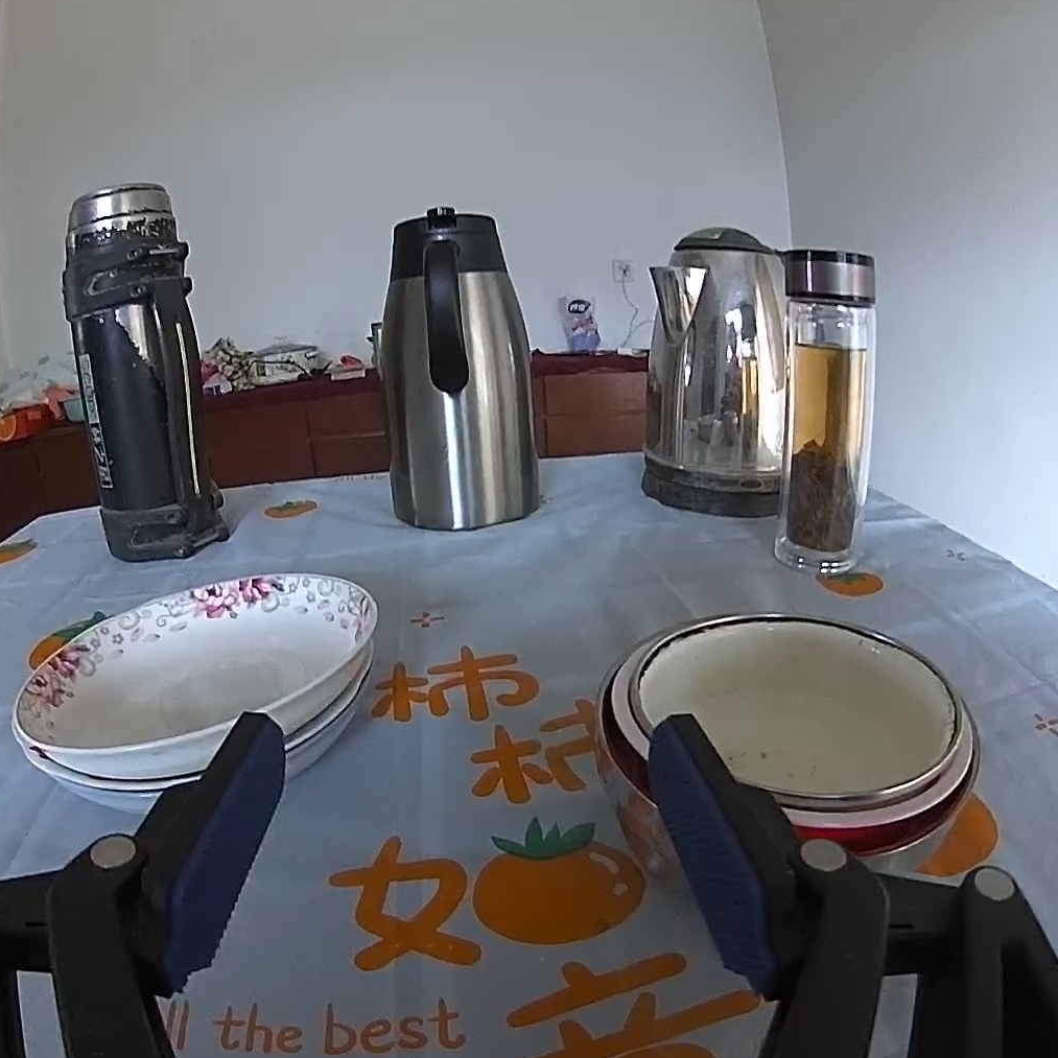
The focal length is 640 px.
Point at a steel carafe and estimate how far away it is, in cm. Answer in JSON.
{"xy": [457, 373], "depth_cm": 44.7}
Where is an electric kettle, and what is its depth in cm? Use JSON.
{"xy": [719, 373], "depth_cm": 49.6}
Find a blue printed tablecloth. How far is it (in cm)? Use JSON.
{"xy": [457, 943], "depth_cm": 17.3}
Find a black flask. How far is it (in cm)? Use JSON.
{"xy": [139, 378], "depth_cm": 46.3}
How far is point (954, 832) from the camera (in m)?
0.172
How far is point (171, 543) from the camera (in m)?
0.508
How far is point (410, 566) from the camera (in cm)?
45.6
